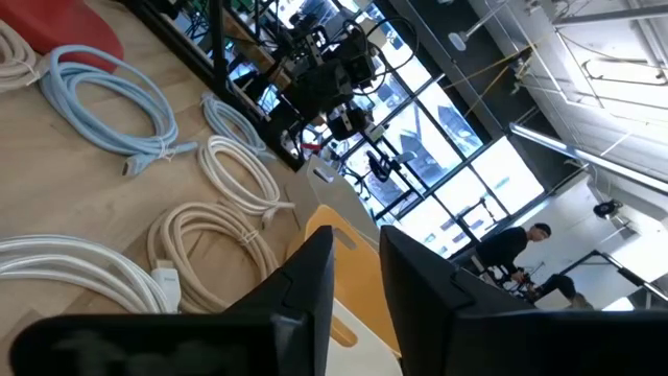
closest to cam between the surface at (198, 50) and the surface at (241, 257)?
The surface at (241, 257)
distance camera the surface at (199, 187)
[mm]
412 mm
Guess how far the surface at (257, 147) is from the lens. [mm]
649 mm
Which is closest to the camera between the surface at (56, 264) and the surface at (269, 134)?
The surface at (56, 264)
